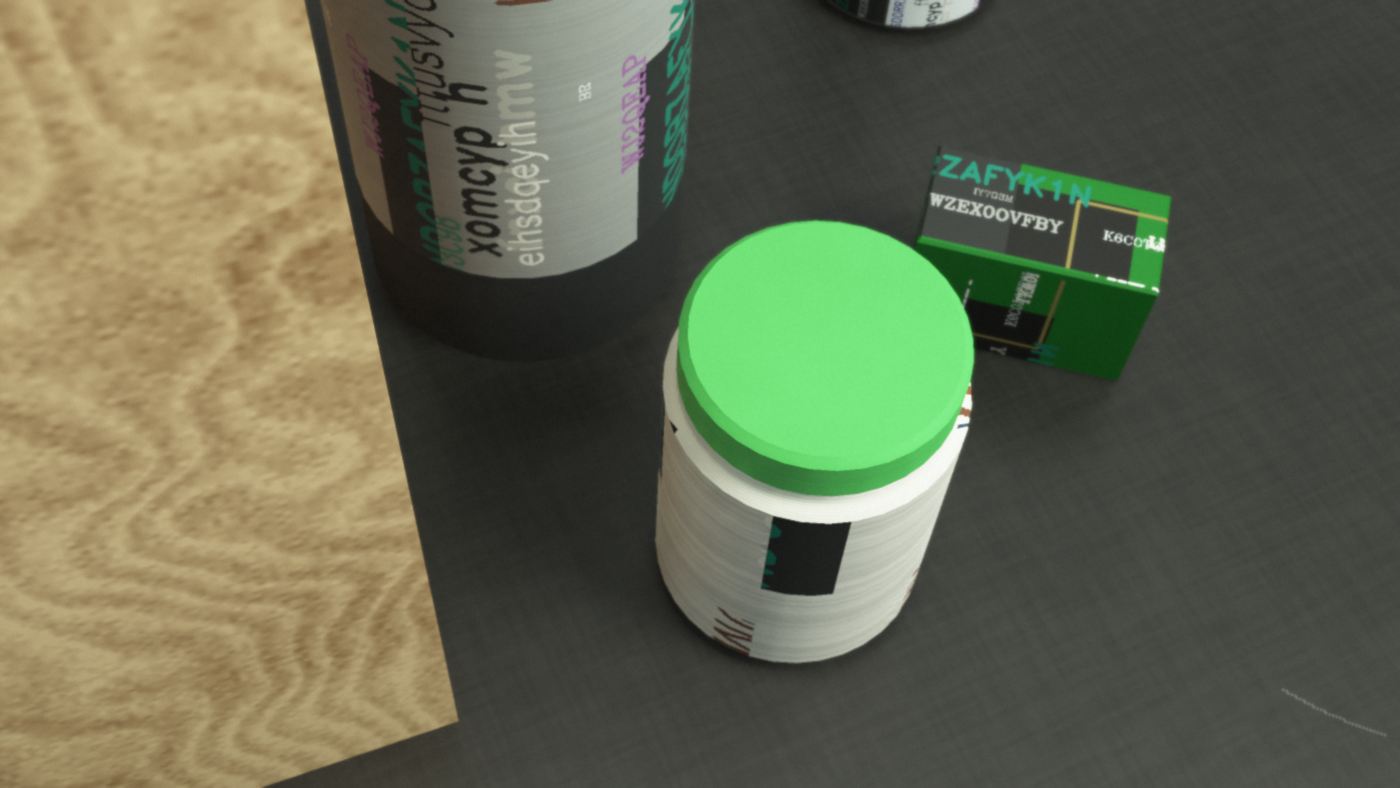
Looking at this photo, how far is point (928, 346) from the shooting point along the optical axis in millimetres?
364

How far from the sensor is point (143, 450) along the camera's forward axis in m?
0.28

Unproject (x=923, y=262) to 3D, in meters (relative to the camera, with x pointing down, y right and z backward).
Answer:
(-0.028, 0.048, -0.375)

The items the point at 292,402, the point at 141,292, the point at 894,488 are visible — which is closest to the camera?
the point at 141,292

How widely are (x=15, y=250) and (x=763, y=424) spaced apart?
162mm

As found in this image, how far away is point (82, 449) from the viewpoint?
0.897 feet

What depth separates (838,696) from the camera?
431 mm

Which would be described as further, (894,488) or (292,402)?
(894,488)

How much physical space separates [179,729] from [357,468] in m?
0.10

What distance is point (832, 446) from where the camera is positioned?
35.1 cm

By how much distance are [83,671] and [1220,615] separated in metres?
0.28

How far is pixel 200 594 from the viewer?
0.33m

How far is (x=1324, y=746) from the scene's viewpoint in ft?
1.41

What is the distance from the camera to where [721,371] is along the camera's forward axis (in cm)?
35.9

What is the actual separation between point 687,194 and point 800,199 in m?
0.03

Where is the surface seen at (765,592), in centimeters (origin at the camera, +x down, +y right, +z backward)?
(4.5, 1.5, -39.7)

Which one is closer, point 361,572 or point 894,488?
point 361,572
